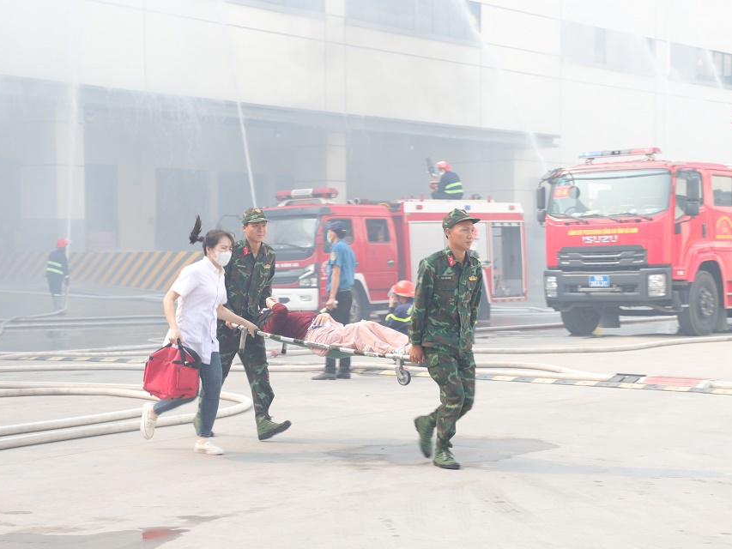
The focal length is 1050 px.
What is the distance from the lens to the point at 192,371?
6603 millimetres

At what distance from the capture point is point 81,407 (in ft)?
29.3

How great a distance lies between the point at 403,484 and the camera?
587 cm

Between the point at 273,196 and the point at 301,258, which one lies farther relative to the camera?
the point at 273,196

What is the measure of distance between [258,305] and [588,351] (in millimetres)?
6522

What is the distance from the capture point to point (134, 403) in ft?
29.8

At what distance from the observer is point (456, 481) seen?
5941mm

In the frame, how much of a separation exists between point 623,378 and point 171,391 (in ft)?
17.2

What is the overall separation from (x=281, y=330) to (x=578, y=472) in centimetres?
264

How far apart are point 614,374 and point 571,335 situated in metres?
6.15

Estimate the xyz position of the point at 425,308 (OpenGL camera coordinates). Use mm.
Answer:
(358, -205, -6346)

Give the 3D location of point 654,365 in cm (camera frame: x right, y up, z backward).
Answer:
(321, -102, -1170)

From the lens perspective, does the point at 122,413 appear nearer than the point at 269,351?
Yes

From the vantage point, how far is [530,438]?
7.37 metres

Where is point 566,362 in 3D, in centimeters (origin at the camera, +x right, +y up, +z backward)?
(232, -102, -1212)

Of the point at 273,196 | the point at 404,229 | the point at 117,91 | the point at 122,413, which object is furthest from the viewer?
the point at 273,196

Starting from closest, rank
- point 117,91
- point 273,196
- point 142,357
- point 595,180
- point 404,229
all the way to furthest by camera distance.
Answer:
point 142,357 < point 595,180 < point 404,229 < point 117,91 < point 273,196

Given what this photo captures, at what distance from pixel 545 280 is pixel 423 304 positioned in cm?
1026

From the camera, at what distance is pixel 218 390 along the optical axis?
271 inches

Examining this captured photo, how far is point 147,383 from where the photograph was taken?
6582 mm

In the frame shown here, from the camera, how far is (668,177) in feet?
49.7

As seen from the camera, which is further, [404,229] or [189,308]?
[404,229]

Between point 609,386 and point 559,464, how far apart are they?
3.69m
